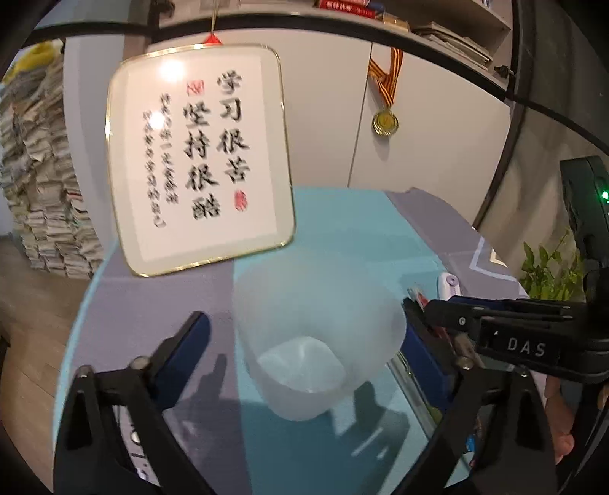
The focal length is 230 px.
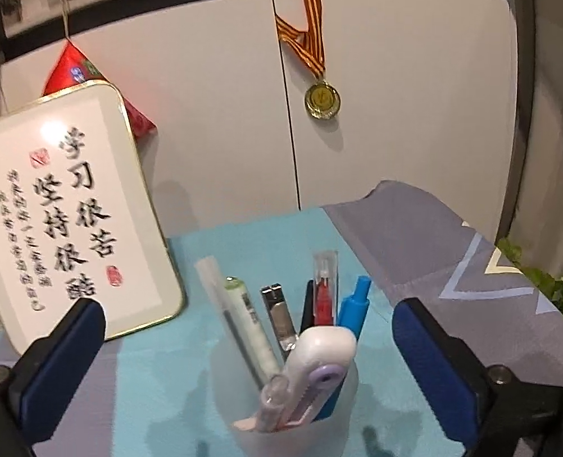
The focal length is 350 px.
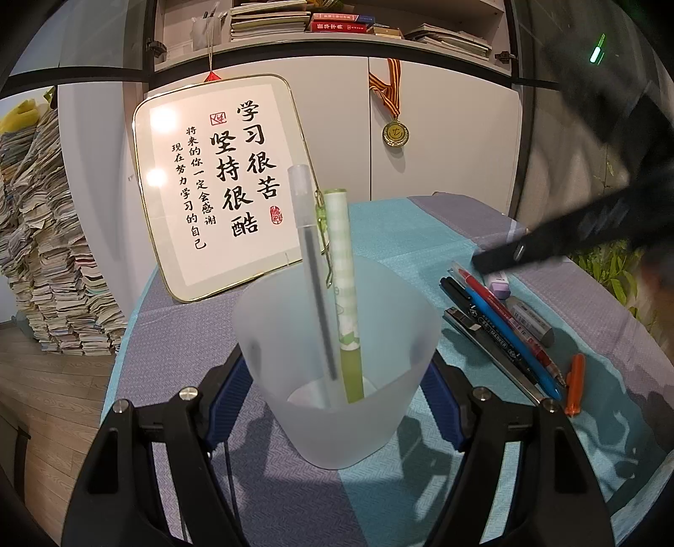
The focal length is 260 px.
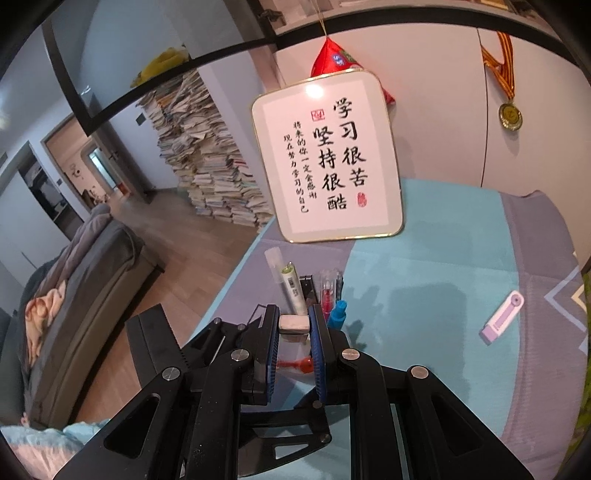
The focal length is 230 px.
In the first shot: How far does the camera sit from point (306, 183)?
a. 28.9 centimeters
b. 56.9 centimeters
b. 56.9 centimeters
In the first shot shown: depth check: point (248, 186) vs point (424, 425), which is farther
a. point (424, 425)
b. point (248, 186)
b. point (248, 186)
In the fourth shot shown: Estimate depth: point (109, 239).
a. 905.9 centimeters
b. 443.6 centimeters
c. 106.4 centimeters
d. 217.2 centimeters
c. 106.4 centimeters
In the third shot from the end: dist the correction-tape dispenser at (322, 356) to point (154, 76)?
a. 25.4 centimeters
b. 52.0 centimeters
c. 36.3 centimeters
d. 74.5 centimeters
b. 52.0 centimeters
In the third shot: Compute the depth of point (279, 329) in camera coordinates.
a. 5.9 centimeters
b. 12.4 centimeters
b. 12.4 centimeters
